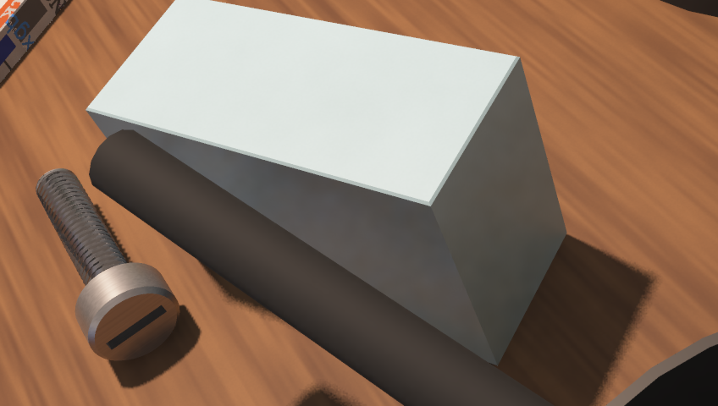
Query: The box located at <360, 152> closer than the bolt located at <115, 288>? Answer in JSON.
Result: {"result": true}
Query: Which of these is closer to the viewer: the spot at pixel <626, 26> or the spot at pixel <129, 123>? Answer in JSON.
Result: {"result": "spot at pixel <129, 123>"}
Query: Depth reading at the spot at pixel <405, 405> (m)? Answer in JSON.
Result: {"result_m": 0.27}
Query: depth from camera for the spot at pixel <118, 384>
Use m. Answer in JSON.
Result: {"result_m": 0.43}
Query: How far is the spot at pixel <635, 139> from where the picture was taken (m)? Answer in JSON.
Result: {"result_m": 0.42}
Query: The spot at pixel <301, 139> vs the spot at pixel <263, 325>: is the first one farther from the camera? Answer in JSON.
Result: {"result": false}
